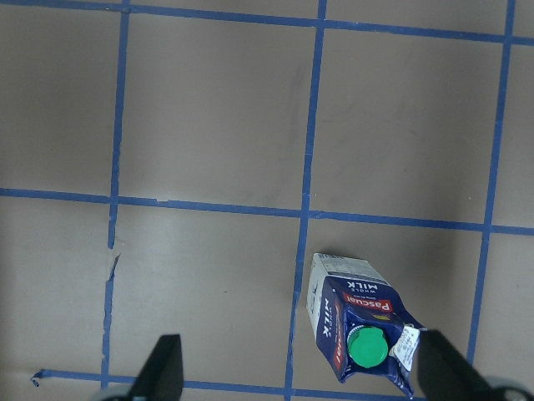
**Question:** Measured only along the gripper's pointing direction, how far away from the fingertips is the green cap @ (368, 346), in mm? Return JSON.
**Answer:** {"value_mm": 148}

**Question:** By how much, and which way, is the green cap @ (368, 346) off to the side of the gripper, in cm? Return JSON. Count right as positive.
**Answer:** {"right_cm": 6.8}

